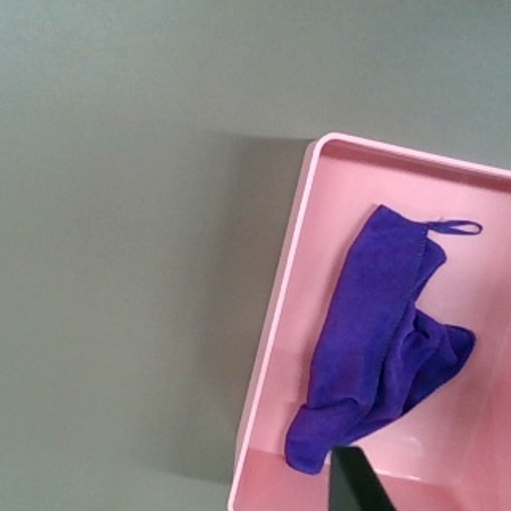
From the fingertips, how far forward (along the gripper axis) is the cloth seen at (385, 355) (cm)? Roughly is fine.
approximately 38 centimetres
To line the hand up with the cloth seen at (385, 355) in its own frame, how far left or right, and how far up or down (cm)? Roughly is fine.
18 centimetres right and 9 centimetres down
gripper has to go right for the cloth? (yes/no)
yes
